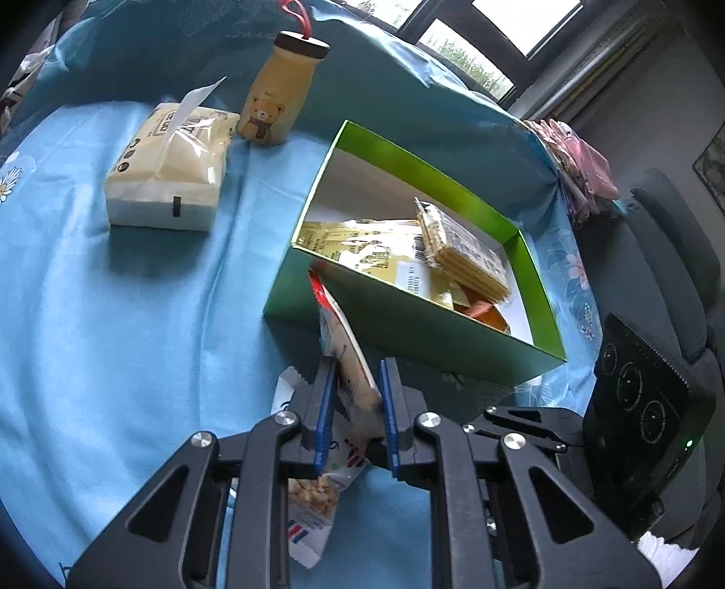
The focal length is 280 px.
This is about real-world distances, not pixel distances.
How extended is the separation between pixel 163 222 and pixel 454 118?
0.48 meters

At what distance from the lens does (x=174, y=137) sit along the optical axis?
13.2 centimetres

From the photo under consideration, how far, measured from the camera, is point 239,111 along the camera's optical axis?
27.0 centimetres

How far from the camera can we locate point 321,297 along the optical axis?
121 millimetres

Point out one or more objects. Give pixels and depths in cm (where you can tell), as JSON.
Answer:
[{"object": "green box", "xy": [408, 317], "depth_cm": 16.4}, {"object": "blue cloth", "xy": [113, 295]}]

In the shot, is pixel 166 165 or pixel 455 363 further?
pixel 455 363

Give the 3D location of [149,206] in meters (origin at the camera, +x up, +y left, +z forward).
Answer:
(0.061, 0.146, 0.140)

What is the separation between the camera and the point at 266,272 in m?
0.19

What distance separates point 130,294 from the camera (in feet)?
0.42

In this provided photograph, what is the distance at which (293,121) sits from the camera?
277mm

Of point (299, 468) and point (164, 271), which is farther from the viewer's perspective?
point (164, 271)

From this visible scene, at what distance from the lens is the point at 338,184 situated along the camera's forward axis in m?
0.29

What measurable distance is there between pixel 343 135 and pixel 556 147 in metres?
0.72

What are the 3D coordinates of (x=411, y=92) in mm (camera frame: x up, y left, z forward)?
(331, -77, 359)

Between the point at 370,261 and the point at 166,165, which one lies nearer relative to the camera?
the point at 166,165

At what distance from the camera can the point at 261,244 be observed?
200mm

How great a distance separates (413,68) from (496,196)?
0.32 m

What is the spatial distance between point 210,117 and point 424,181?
0.764 ft
